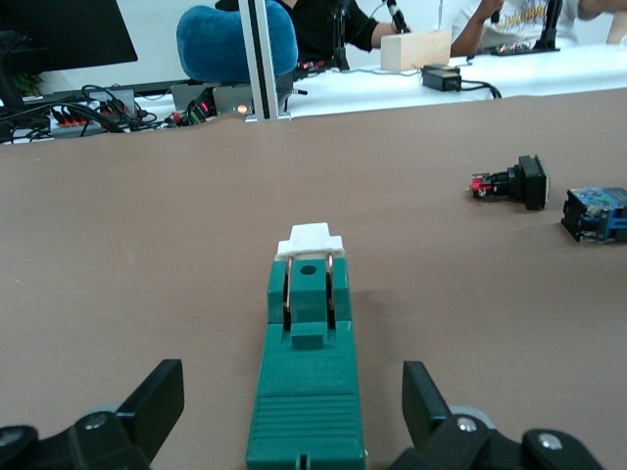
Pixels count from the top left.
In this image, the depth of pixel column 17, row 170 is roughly 55cm.
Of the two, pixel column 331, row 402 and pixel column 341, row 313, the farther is pixel column 341, row 313.
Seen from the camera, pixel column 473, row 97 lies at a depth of 78cm.
